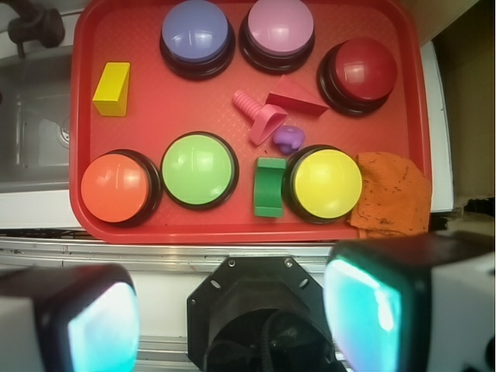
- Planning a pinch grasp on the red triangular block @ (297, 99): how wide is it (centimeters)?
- 2.7 centimeters.
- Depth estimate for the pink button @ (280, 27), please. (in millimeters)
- 262 millimeters.
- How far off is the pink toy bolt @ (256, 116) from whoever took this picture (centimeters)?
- 26.1 centimeters.
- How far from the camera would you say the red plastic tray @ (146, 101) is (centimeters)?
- 29.1 centimeters.
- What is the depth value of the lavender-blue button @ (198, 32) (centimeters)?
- 26.1 centimeters.
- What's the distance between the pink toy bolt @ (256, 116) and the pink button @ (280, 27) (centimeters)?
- 10.0 centimeters.
